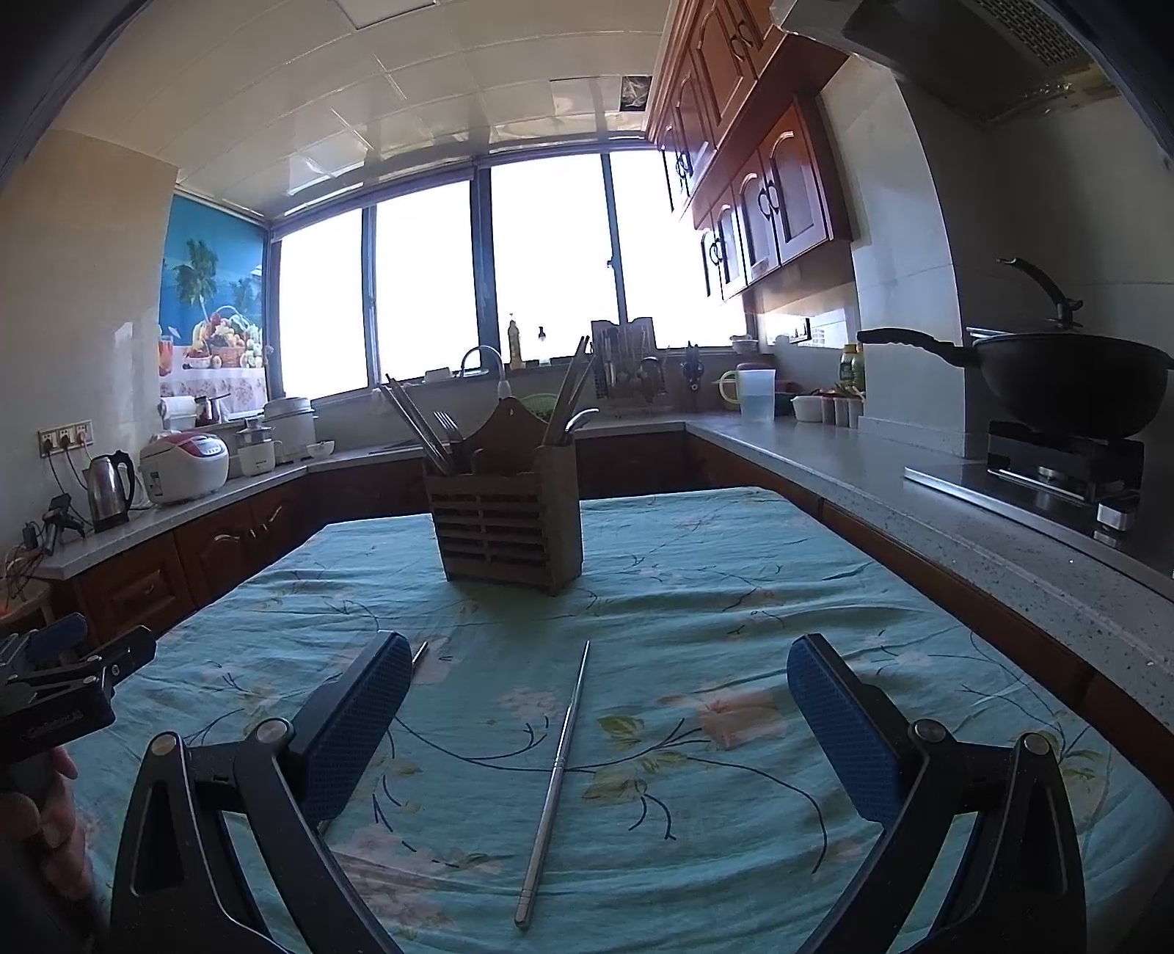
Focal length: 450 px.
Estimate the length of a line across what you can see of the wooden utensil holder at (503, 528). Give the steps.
Actual size ≈ 18.1 cm
Edges: (496, 410), (508, 582)
Apparent size = sqrt((508 - 496)^2 + (582 - 410)^2) = 172 px
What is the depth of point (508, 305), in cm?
205.5
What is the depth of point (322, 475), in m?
1.464
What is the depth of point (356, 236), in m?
1.888
